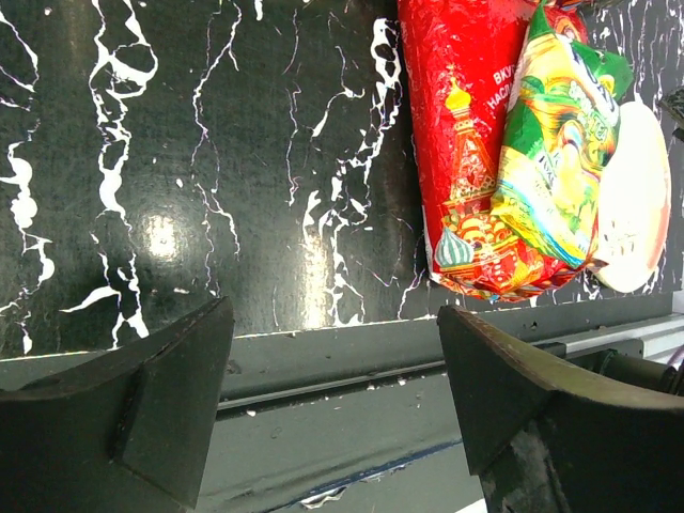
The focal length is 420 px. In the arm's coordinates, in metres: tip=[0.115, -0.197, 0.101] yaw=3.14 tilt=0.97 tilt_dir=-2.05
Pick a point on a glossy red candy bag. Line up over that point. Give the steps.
Glossy red candy bag: pixel (462, 43)
Going straight down, the gripper lands at: (241, 288)
Offset right in the image ≈ 0.124 m
Offset up in the image ≈ 0.149 m
Image right, in the arm's axes = (cos(yaw), sin(yaw)) = (cos(3.14), sin(3.14)) = (-1.000, 0.002)
Image up, in the arm's axes = (-sin(yaw), cos(yaw)) = (-0.002, -1.000)
Move = offset right × image right + offset up × image up = 0.124 × (-1.000, 0.002) + 0.149 × (-0.002, -1.000) = (-0.124, -0.149) m
New position = tip + move = (0.115, -0.197) + (-0.124, -0.149) = (-0.009, -0.346) m
Distance to move = √((-0.124)² + (-0.149)²) = 0.194 m
Lined up already (within 0.02 m)? 0.194 ≥ 0.02, so no
